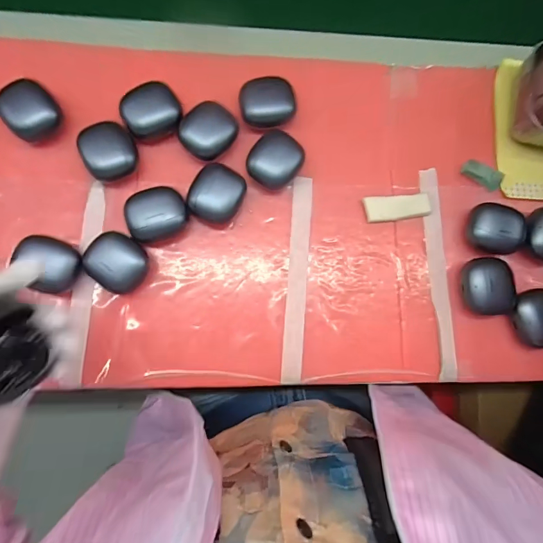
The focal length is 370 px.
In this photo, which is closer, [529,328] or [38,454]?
[529,328]

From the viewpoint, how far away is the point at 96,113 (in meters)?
0.380

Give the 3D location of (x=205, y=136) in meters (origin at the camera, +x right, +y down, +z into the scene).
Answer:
(-0.063, -0.130, 0.353)

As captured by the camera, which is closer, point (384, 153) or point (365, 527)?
point (365, 527)

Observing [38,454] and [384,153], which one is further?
[38,454]

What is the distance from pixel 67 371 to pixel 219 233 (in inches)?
7.61

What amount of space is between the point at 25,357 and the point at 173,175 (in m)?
0.218

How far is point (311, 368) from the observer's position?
0.361 m

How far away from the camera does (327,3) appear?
1.289 meters

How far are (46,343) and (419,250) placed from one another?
34.3cm

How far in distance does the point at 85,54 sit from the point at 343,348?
416mm

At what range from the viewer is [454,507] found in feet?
0.667

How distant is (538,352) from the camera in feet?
1.204

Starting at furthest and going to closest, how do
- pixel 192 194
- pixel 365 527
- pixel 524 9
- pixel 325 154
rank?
pixel 524 9, pixel 325 154, pixel 192 194, pixel 365 527

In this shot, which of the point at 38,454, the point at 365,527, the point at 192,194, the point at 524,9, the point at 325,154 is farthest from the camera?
the point at 524,9

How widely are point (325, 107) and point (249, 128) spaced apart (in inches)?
3.65

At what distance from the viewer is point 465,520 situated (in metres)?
0.195

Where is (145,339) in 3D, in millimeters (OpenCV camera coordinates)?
(-122, 66, 354)

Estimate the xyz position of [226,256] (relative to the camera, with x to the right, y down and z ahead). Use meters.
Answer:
(-0.045, -0.015, 0.369)

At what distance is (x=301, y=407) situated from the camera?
327mm

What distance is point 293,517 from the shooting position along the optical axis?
0.205 m

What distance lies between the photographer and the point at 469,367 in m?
0.384

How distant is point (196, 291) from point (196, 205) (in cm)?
8.3
